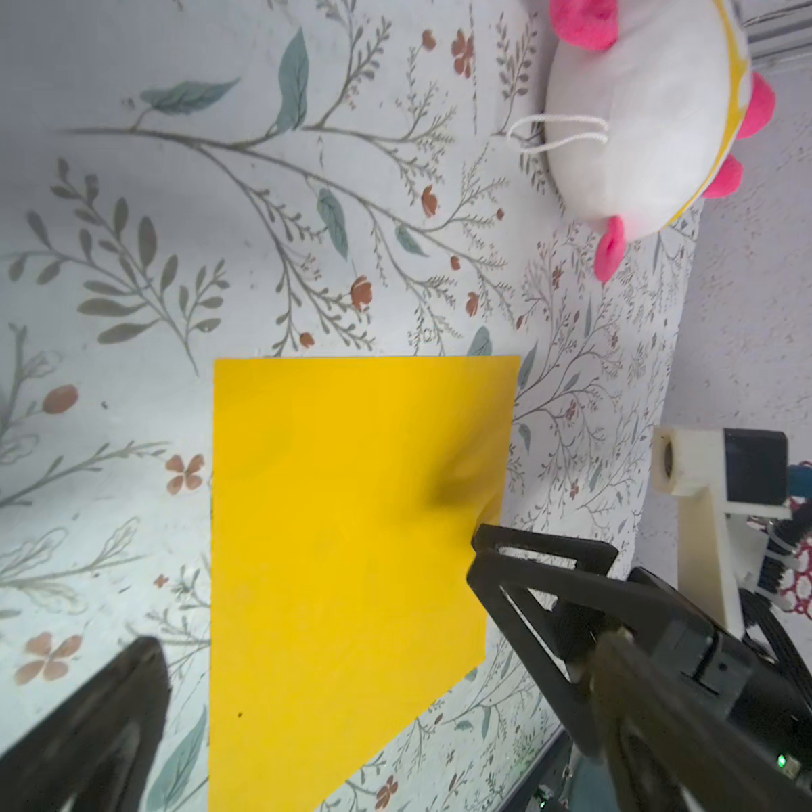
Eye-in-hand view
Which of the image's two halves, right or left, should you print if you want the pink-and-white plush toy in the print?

Right.

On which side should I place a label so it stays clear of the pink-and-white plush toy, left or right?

Left.

